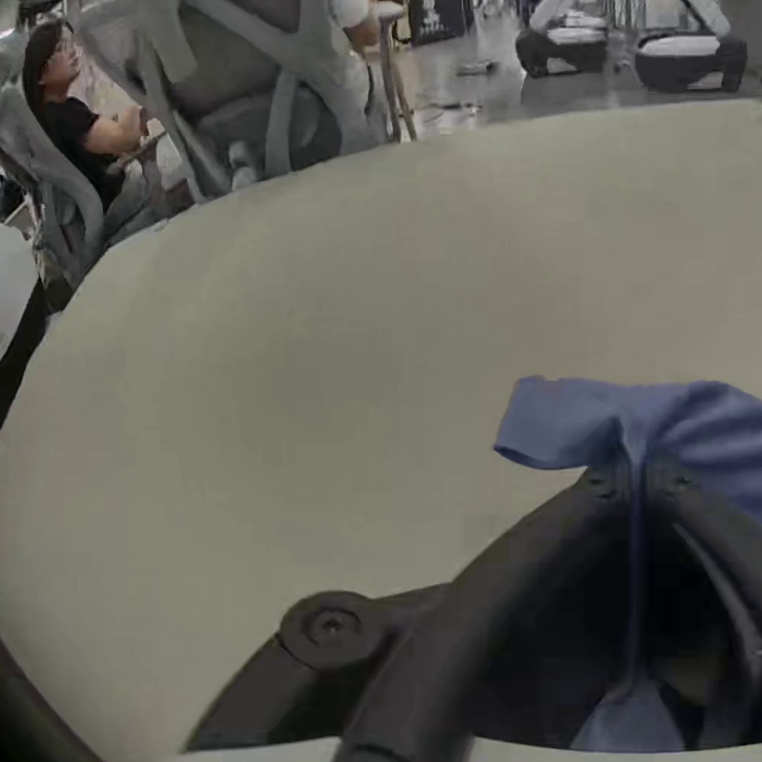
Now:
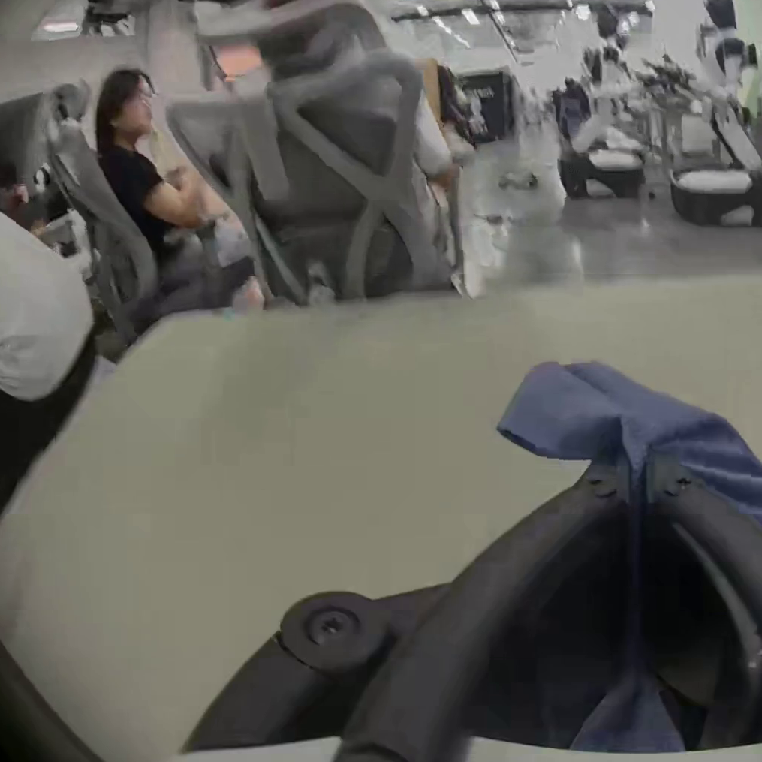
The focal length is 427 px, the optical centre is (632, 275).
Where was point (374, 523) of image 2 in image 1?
[255, 384]
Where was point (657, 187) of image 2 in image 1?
[621, 60]
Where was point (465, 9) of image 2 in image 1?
out of view
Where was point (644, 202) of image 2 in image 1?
[609, 76]
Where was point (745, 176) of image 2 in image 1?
[713, 40]
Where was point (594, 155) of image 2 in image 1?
[552, 32]
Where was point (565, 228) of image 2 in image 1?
[527, 108]
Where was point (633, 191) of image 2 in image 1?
[597, 67]
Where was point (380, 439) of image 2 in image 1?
[277, 294]
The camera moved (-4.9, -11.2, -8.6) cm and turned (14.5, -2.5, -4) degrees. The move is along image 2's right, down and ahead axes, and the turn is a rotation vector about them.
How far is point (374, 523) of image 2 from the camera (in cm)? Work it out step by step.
In image 1: (255, 384)
Lens distortion: too large to triangulate
Depth ≈ 31.6 cm
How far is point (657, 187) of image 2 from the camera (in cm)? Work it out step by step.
In image 1: (621, 60)
Lens distortion: too large to triangulate
Depth ≈ 354.2 cm
